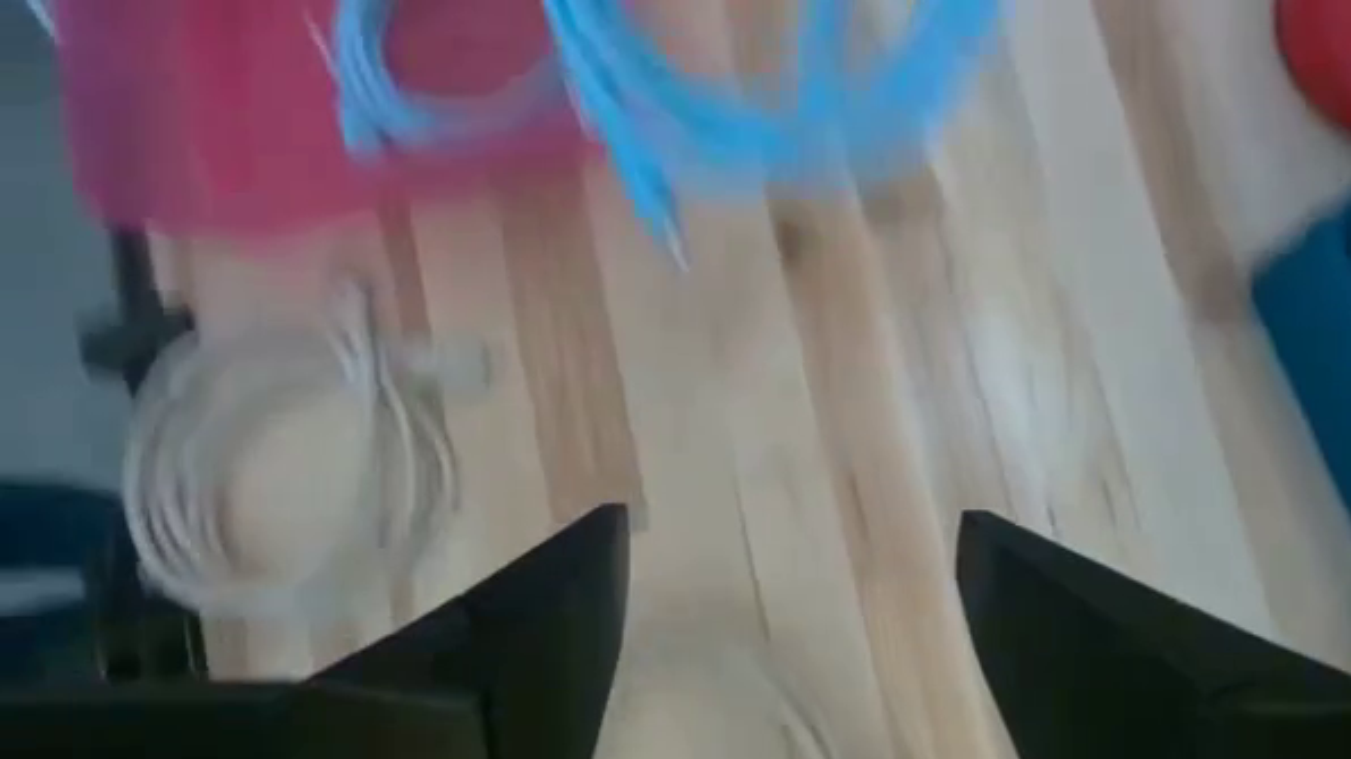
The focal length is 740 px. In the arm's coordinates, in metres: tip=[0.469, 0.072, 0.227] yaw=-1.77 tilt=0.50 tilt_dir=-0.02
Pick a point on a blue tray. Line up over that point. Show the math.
Blue tray: at (1327, 286)
Spot straight below the gripper: (798, 518)
Gap right in the picture ≈ 0.205 m
Gap up in the picture ≈ 0.091 m
Picture right, in the arm's axes = (cos(yaw), sin(yaw)) = (cos(-1.77), sin(-1.77)) = (-0.198, -0.980)
Picture up, in the arm's axes = (-sin(yaw), cos(yaw)) = (0.980, -0.198)
Move = gap right × picture right + gap up × picture up = 0.205 × (-0.198, -0.980) + 0.091 × (0.980, -0.198) = (0.049, -0.219) m
Target = tip + move = (0.469, 0.072) + (0.049, -0.219) = (0.518, -0.147) m
Distance to move = √(0.049² + (-0.219)²) = 0.224 m
Lined up before the move (within 0.02 m)? 0.224 ≥ 0.02, so no
